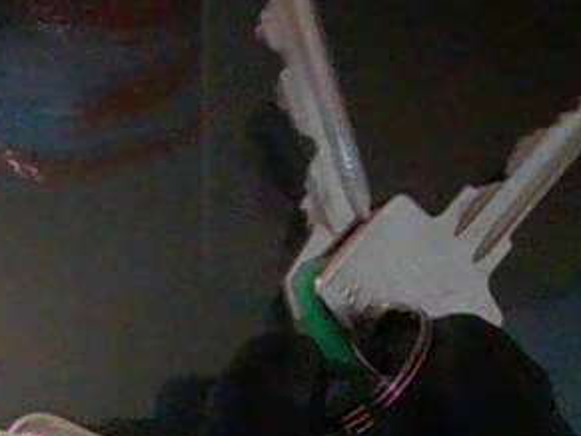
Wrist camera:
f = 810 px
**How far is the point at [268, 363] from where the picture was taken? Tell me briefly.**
Roughly 8.6 cm from the viewpoint.

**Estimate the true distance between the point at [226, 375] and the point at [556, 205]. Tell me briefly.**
About 5.9 cm, straight-line.

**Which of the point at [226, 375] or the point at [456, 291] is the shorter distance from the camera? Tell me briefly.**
The point at [226, 375] is closest.

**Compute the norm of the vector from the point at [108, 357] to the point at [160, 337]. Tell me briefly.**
~0.7 cm

